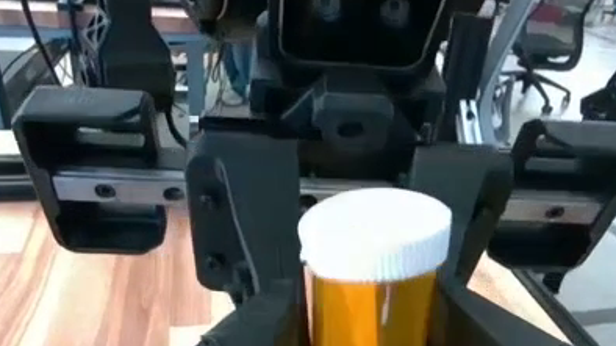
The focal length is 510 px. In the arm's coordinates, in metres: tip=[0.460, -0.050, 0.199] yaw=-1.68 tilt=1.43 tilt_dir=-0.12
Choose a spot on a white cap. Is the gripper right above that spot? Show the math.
White cap: pixel (374, 232)
Spot straight below the gripper: (373, 302)
Offset right in the image ≈ -0.003 m
Offset up in the image ≈ -0.008 m, after correcting for the viewing angle (in raw pixels, the point is above the landing spot)
Image right, in the arm's axes = (cos(yaw), sin(yaw)) = (cos(-1.68), sin(-1.68)) = (-0.109, -0.994)
Image up, in the arm's axes = (-sin(yaw), cos(yaw)) = (0.994, -0.109)
Move = offset right × image right + offset up × image up = -0.003 × (-0.109, -0.994) + (-0.008) × (0.994, -0.109) = (-0.008, 0.004) m
New position = tip + move = (0.460, -0.050) + (-0.008, 0.004) = (0.452, -0.046) m
Length of the move = √((-0.008)² + 0.004²) = 0.009 m
Lined up (within 0.02 m)? 0.009 < 0.02, so yes
